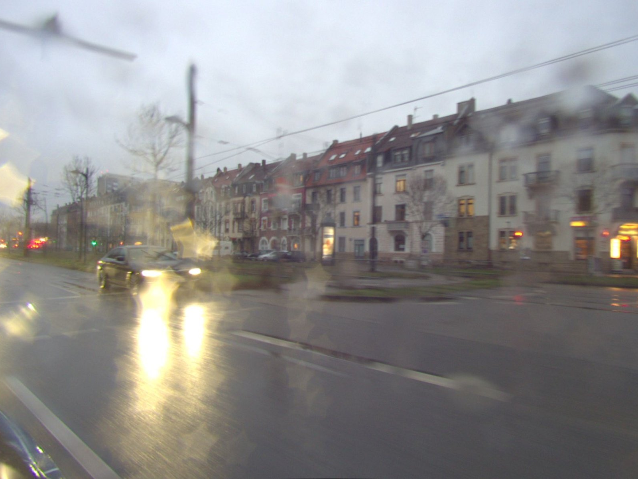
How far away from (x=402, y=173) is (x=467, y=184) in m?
8.77

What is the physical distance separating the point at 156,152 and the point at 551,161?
33.1 meters

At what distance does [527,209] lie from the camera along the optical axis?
36.8 m

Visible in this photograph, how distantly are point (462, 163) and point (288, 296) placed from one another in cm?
3561

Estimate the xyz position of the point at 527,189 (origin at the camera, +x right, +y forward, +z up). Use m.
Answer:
(19.25, 36.07, 4.53)

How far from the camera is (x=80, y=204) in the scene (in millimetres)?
29587

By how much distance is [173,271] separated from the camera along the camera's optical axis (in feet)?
39.0

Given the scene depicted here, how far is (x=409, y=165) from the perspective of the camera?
46246mm

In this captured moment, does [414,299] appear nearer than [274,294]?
Yes

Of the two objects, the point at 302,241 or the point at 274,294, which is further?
the point at 302,241

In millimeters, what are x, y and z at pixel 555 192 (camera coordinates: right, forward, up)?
(21170, 34867, 4038)

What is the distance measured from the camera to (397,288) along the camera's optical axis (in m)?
12.5

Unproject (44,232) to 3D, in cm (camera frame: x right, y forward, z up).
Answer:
(-2601, 3879, 60)

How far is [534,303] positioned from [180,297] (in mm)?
9482

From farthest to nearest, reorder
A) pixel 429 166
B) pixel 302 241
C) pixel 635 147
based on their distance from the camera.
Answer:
pixel 302 241 > pixel 429 166 > pixel 635 147

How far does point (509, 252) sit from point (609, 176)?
9.87 m

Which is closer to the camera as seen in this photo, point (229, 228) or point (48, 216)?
point (48, 216)

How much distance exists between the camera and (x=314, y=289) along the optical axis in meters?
13.1

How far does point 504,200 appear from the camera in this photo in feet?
127

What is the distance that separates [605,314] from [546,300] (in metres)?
1.90

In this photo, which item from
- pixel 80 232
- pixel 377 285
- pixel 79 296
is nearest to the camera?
pixel 79 296

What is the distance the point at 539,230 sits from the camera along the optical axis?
3621cm

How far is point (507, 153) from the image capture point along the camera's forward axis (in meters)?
38.4
